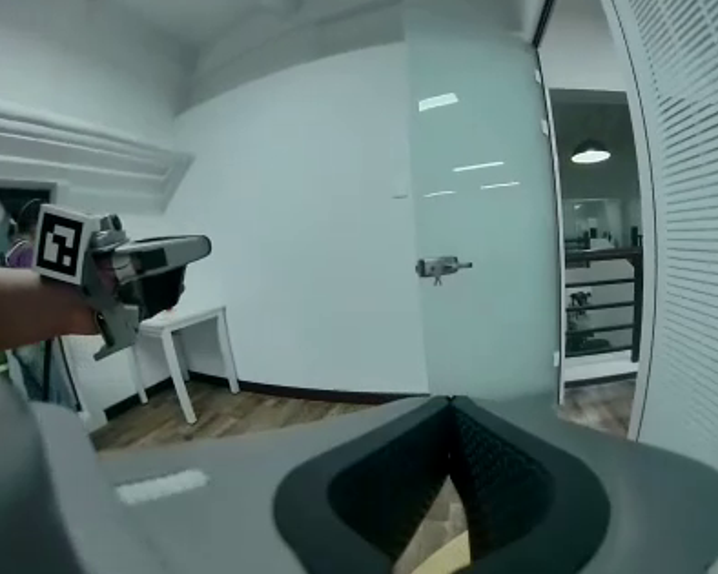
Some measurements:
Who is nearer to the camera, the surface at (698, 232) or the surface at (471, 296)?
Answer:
The surface at (698, 232).
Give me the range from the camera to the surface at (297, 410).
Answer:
2.08 m.
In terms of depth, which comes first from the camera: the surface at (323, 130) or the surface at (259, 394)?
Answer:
The surface at (323, 130).
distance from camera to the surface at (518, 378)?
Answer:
1.30 m.
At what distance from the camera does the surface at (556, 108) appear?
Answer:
1.41 m.
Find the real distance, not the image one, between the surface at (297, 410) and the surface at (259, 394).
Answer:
0.51 m.
